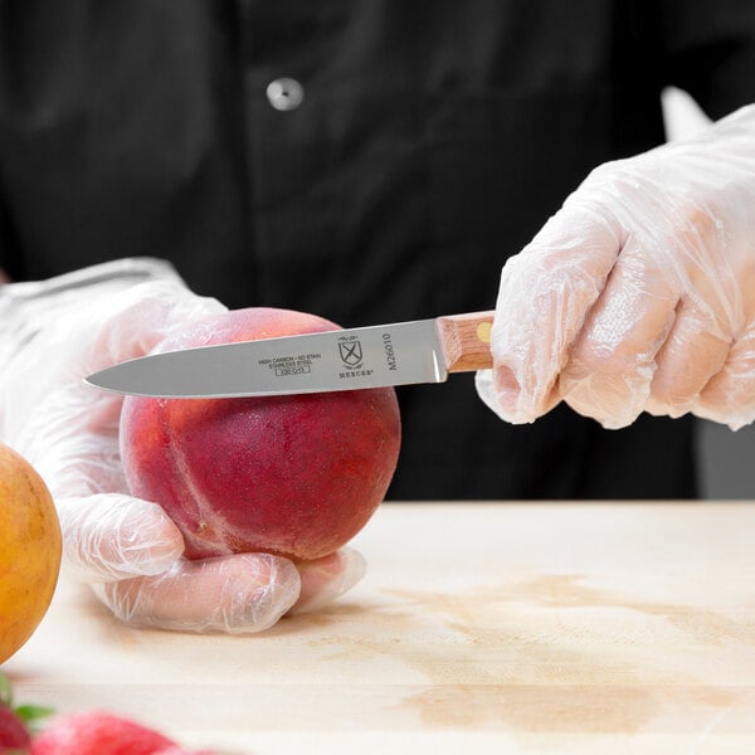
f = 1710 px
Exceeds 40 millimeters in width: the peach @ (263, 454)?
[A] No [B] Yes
[B]
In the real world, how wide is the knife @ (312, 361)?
20 millimeters
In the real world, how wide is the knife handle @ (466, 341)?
20 millimeters
